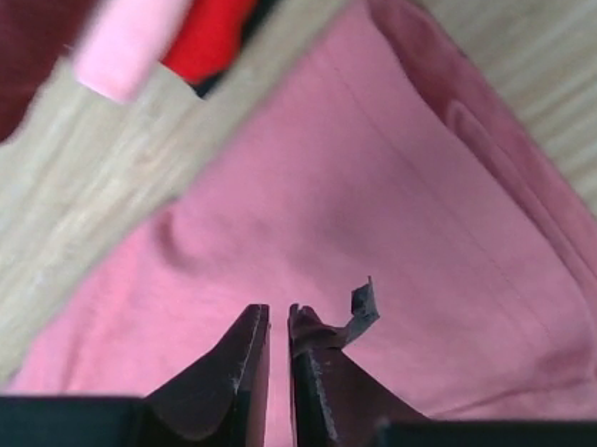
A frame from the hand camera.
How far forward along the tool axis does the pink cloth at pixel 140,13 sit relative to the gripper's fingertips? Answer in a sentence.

Looking down the gripper's axis, the fingertips are behind the pink cloth at pixel 140,13 by 3.9 centimetres.

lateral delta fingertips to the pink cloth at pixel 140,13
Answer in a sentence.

I need to move sideways to line up with the pink cloth at pixel 140,13, and the move is 3.1 centimetres to the left.

